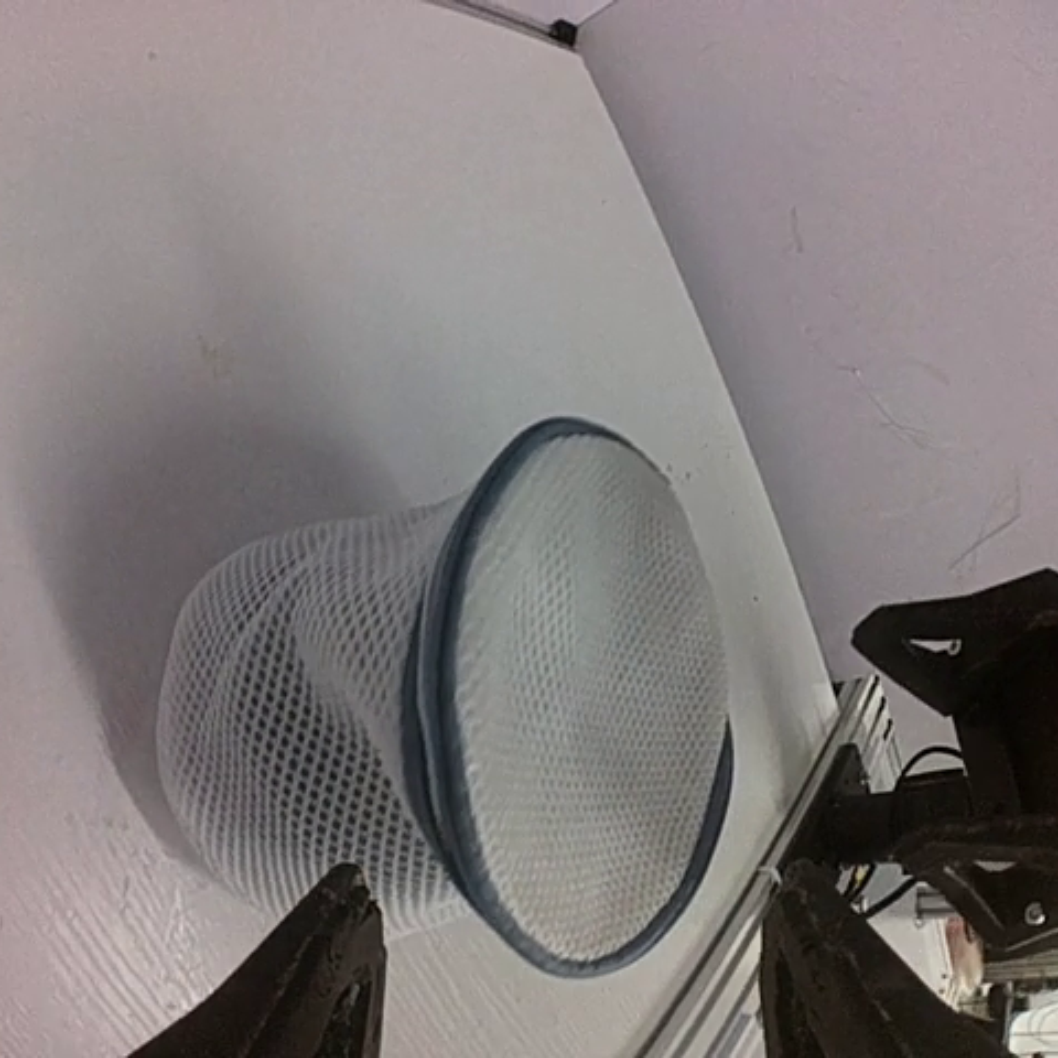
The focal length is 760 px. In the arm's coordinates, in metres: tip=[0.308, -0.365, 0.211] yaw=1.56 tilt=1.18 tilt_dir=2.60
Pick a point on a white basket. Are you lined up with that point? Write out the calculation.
White basket: at (461, 695)
Going straight down, the gripper lands at: (123, 844)
Gap right in the picture: about 0.020 m
Gap up in the picture: about 0.040 m
Picture right, in the arm's axes = (cos(yaw), sin(yaw)) = (cos(1.56), sin(1.56)) = (0.011, 1.000)
Picture up, in the arm's axes = (-sin(yaw), cos(yaw)) = (-1.000, 0.011)
Move = gap right * picture right + gap up * picture up = 0.020 * (0.011, 1.000) + 0.040 * (-1.000, 0.011) = (-0.040, 0.020) m
New position = tip + move = (0.308, -0.365) + (-0.040, 0.020) = (0.268, -0.345) m
Length of the move = sqrt((-0.040)^2 + 0.020^2) = 0.045 m
Lined up (within 0.02 m)? 0.045 >= 0.02, so no
